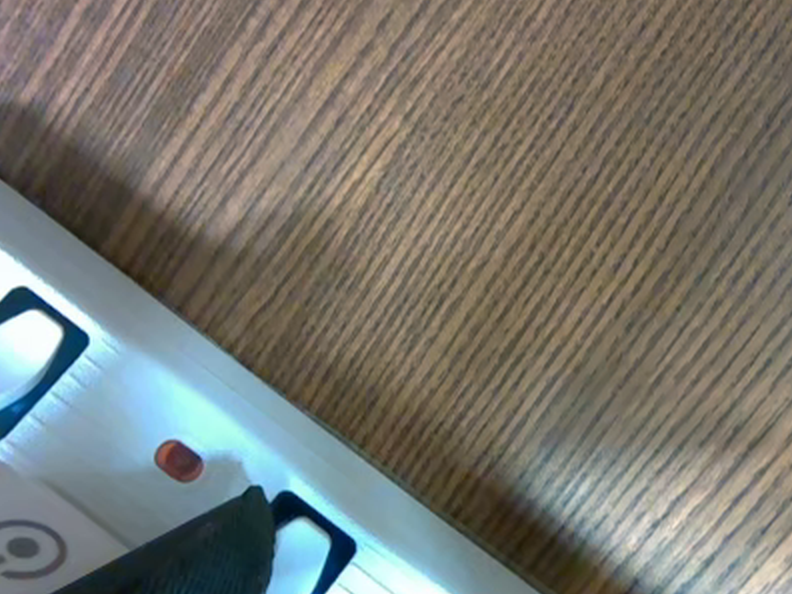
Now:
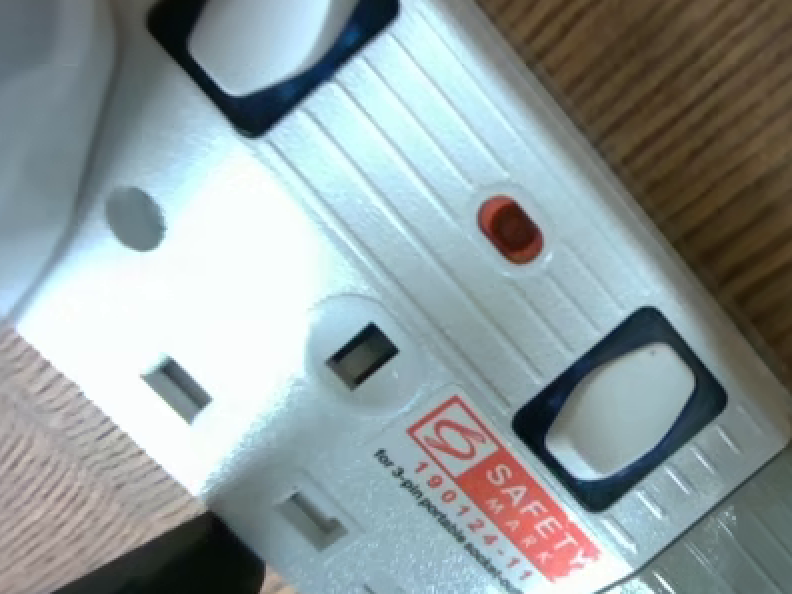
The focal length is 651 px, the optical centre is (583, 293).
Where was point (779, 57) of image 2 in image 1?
[612, 480]
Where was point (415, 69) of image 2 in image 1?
[372, 577]
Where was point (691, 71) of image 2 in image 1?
[558, 500]
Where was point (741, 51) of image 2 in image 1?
[587, 482]
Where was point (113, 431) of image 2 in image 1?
out of view
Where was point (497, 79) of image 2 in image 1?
[426, 568]
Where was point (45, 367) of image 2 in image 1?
out of view
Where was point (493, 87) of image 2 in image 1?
[424, 574]
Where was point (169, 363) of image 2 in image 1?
out of view
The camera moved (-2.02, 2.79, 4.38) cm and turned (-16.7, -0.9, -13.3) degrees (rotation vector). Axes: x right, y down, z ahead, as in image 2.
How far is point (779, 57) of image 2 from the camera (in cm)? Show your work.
In image 1: (612, 480)
Lens distortion: small
With the camera's turn undone = (612, 480) rotated by (16.7, 0.9, 13.3) degrees = (600, 290)
Disparity in y = 290 - 57 = 233 px
Pixels from centre = 290 - 293 = -3 px
Depth = (focal length * move down - pixels from centre * move ahead) / disparity = (651 * 2.79 - (-3) * 4.38) / 233 = (1816.29 - (-13.14)) / 233 = 1829.43 / 233 = 7.9 cm
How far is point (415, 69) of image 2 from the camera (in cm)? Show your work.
In image 1: (372, 577)
Lens distortion: small
With the camera's turn undone = (372, 577) rotated by (16.7, 0.9, 13.3) degrees = (363, 323)
Disparity in y = 323 - 69 = 254 px
Pixels from centre = 323 - 293 = 30 px
Depth = (focal length * move down - pixels from centre * move ahead) / disparity = (651 * 2.79 - 30 * 4.38) / 254 = (1816.29 - 131.4) / 254 = 1684.89 / 254 = 6.6 cm
